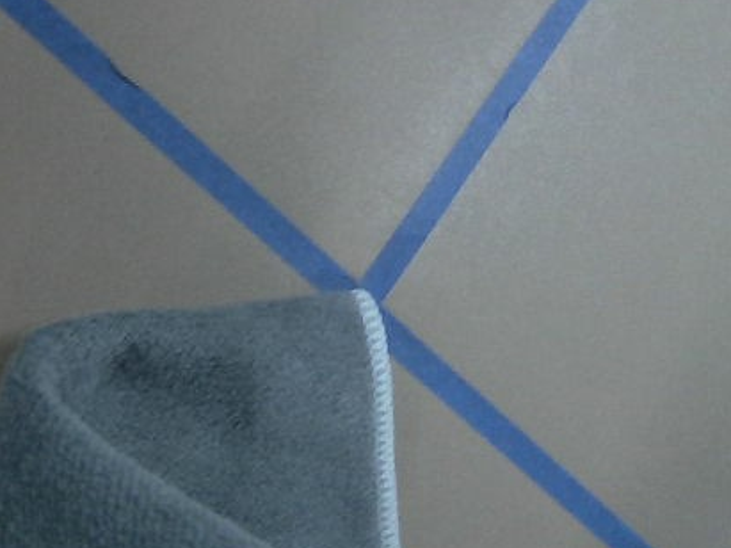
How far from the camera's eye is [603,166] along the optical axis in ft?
0.970

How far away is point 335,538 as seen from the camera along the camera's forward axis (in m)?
0.212

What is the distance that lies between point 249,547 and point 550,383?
13.6 cm

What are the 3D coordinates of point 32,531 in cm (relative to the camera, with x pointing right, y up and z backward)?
(-7.8, -6.0, -18.9)

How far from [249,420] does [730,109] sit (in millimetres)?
223

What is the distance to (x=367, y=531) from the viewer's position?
0.701 feet

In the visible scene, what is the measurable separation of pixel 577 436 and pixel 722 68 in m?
0.152

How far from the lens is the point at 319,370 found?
0.728ft

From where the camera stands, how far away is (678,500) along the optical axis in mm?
304

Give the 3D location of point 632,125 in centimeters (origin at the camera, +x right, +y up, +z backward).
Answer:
(9.5, 5.3, -30.2)

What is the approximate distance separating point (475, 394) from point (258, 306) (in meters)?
0.082

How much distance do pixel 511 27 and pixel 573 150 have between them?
0.155 feet

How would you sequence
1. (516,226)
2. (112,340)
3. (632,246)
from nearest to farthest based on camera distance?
(112,340), (516,226), (632,246)

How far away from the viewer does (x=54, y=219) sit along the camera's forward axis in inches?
8.47

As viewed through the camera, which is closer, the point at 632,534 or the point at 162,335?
the point at 162,335

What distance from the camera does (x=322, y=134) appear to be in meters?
0.250

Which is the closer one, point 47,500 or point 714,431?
point 47,500

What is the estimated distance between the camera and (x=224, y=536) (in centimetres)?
18.2

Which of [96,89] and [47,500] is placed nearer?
[47,500]

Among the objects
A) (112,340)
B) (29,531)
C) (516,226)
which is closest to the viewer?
(29,531)

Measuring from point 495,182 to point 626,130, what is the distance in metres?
0.059

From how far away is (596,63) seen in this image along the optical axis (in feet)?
0.972

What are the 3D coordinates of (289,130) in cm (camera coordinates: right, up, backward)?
(-2.3, 4.3, -24.5)
